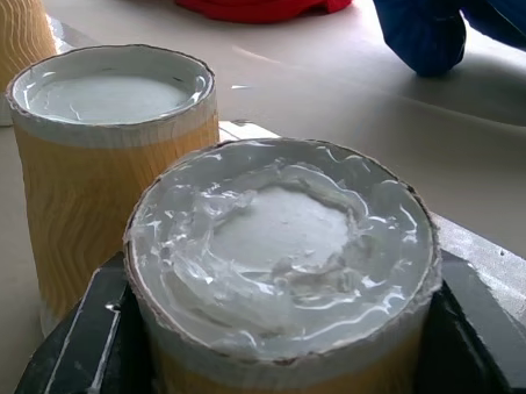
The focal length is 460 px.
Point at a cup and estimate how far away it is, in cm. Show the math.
Location: (282, 255)
Edges: (141, 309), (427, 309)
Apparent size = 427 - 141 = 286 px
Physical size ≈ 4.2 cm
Depth = focal length · physical size / apparent size = 460 · 4.2 / 286 = 6.8 cm
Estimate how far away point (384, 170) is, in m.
0.08
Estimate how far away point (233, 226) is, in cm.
7.6
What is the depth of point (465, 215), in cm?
19.9
